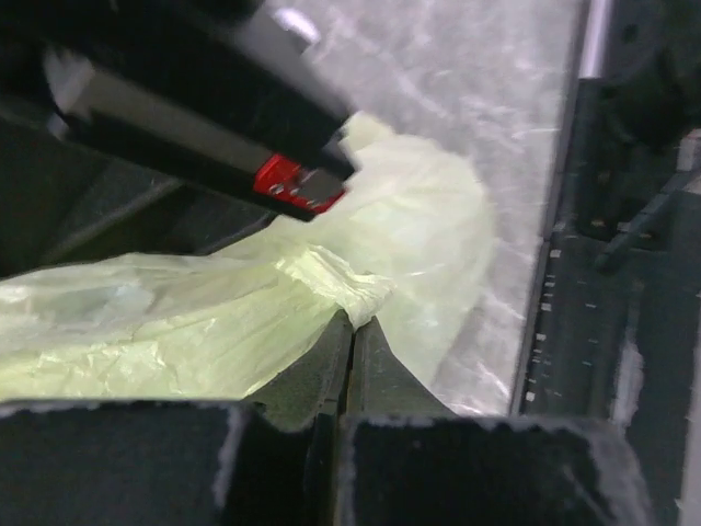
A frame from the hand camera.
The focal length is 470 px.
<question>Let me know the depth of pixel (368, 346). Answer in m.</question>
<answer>about 0.109 metres</answer>
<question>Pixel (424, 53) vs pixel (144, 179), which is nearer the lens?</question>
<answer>pixel (144, 179)</answer>
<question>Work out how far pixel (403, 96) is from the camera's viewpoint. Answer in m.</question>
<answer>about 0.337 metres</answer>
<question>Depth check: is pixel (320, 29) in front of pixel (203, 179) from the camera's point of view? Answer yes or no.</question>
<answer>no</answer>
